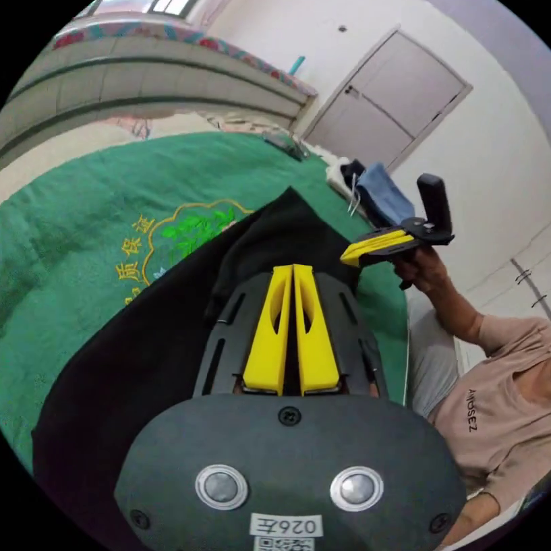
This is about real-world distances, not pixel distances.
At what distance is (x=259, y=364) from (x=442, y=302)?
44.6 centimetres

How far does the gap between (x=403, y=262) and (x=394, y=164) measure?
2308 millimetres

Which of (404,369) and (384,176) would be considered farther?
(384,176)

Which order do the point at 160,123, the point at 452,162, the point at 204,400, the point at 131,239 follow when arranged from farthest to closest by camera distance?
the point at 452,162 → the point at 160,123 → the point at 131,239 → the point at 204,400

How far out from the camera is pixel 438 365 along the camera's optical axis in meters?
0.37

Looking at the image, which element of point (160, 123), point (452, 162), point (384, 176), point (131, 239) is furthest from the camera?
point (452, 162)

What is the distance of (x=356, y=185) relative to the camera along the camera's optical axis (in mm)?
660

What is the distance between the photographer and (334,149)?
6.535 ft

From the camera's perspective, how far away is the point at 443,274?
26.6 cm

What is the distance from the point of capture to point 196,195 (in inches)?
12.62

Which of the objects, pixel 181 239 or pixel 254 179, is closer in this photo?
pixel 181 239

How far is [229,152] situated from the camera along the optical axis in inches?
17.31

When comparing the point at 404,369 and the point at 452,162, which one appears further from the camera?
the point at 452,162

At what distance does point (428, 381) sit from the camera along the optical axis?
0.37 m

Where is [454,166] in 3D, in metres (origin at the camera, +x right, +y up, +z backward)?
(2.071, 1.294, -1.356)

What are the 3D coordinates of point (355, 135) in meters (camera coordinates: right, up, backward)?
(0.923, 1.687, -1.776)

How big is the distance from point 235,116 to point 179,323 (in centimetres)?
90.8

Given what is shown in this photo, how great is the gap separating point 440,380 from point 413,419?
1.915 feet

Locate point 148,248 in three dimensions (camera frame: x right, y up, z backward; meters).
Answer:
(-0.179, 0.036, -0.232)

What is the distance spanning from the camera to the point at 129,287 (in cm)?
19.6

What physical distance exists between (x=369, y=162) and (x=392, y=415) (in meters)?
2.57

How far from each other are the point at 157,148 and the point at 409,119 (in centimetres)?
253.9
